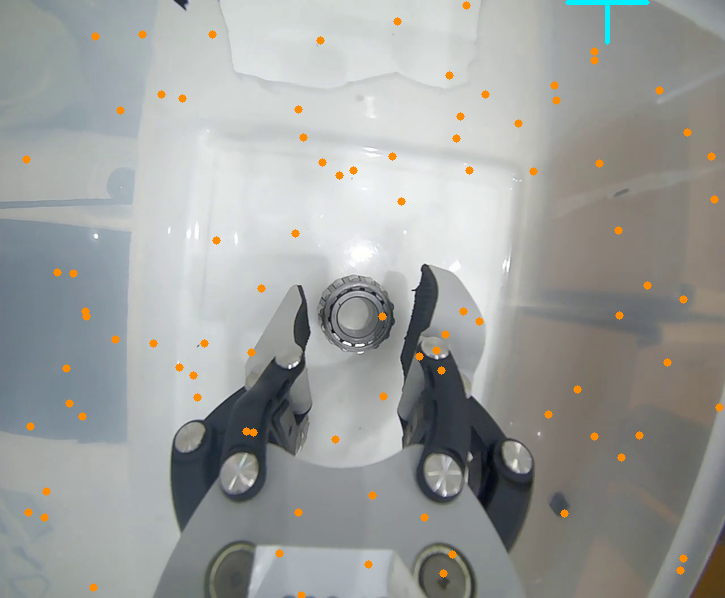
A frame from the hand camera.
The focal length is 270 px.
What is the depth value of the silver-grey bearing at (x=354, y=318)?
139 mm.
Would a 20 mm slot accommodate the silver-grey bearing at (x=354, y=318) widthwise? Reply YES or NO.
NO.
